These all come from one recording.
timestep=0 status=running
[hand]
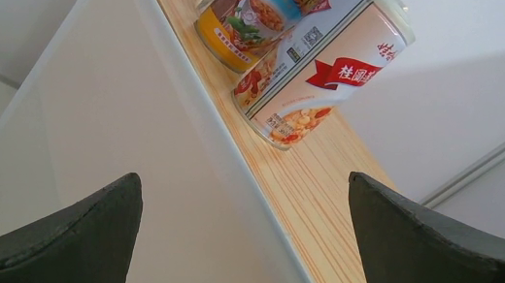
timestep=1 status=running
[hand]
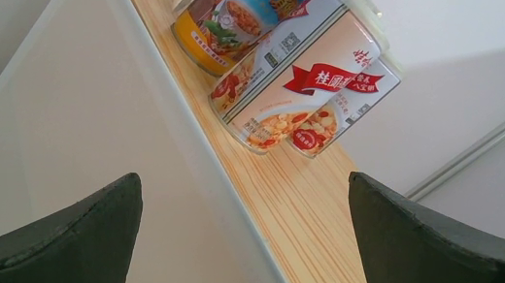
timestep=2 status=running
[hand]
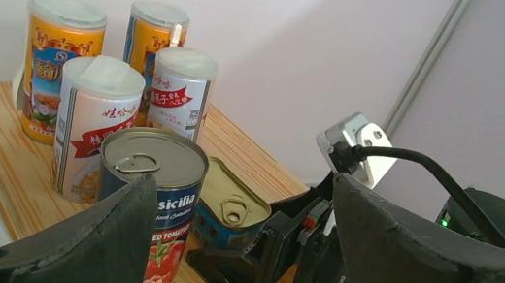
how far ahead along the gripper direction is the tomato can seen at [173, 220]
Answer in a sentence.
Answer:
Along the tool axis, the tomato can seen at [173, 220] sits beyond the tool tip by 3.9 cm.
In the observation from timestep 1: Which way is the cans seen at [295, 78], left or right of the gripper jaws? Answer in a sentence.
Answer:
Relative to my fingers, the cans seen at [295, 78] is on my right.
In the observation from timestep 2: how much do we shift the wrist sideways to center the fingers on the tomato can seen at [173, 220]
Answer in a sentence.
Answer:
The arm's lateral step to align the jaws with the tomato can seen at [173, 220] is 4.9 cm left.
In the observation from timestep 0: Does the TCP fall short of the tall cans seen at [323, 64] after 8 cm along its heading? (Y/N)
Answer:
Y.
